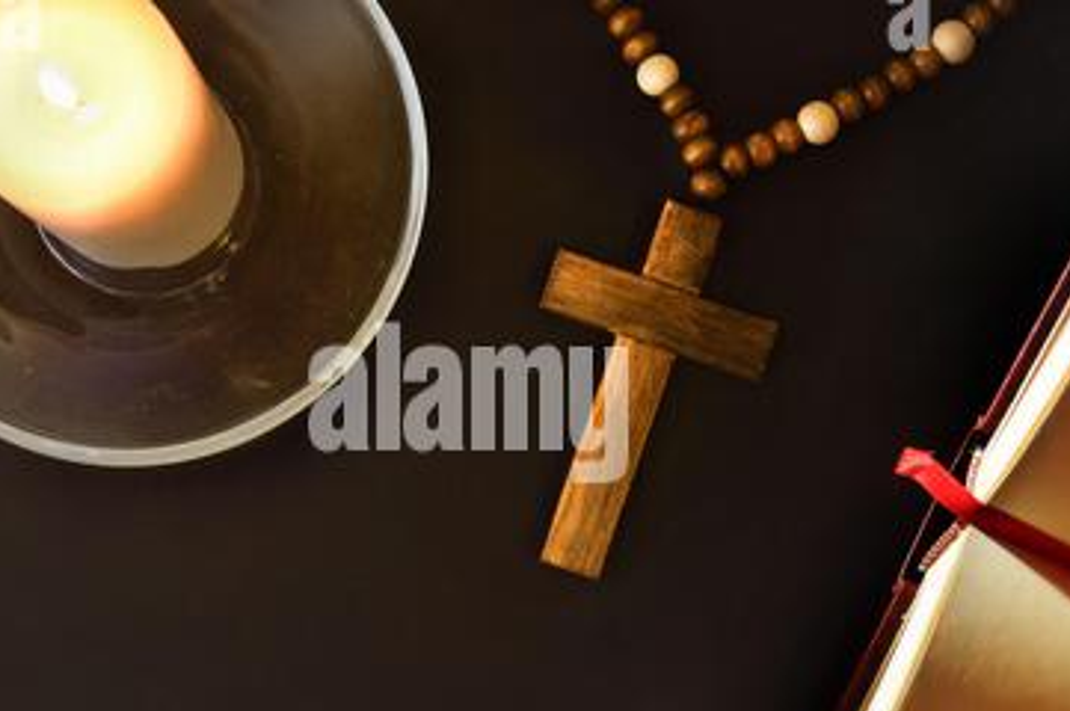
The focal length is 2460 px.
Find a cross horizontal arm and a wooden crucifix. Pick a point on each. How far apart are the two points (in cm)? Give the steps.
Cross horizontal arm: pixel (662, 315), depth ≈ 59.8 cm
Wooden crucifix: pixel (644, 365), depth ≈ 59.9 cm
Gap across the image ≈ 1.3 cm
Depth gap = 59.9 - 59.8 = 0.1 cm
Distance = √(gap across the image² + depth gap²) = √(1.3² + 0.1²) = 1.3 cm
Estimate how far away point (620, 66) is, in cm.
60.1
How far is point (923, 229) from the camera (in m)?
0.602
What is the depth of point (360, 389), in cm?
60.0
